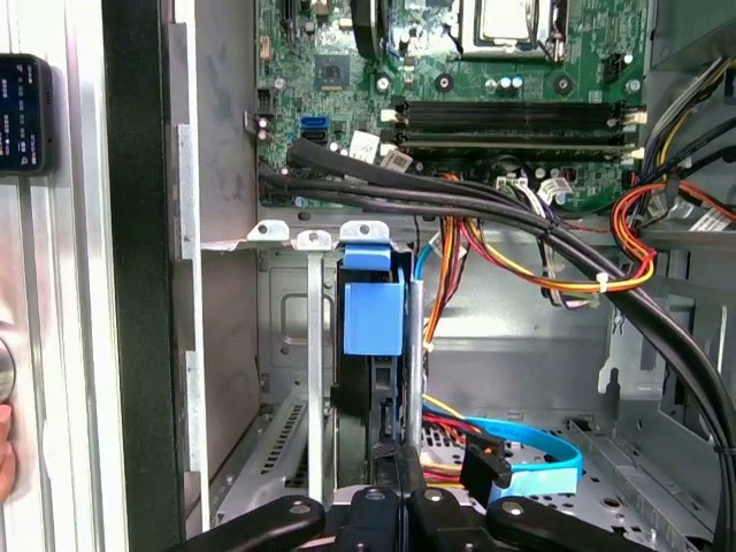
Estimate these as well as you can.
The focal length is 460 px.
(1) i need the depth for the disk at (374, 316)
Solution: 16.2 centimetres
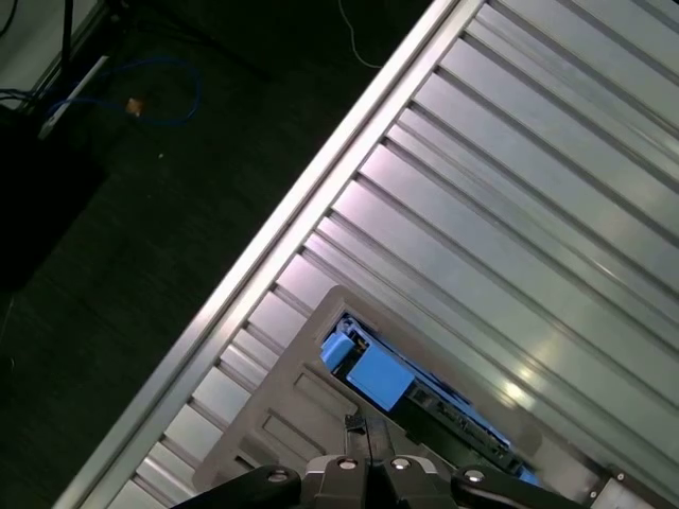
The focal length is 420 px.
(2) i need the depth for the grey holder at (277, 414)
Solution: 34.3 centimetres
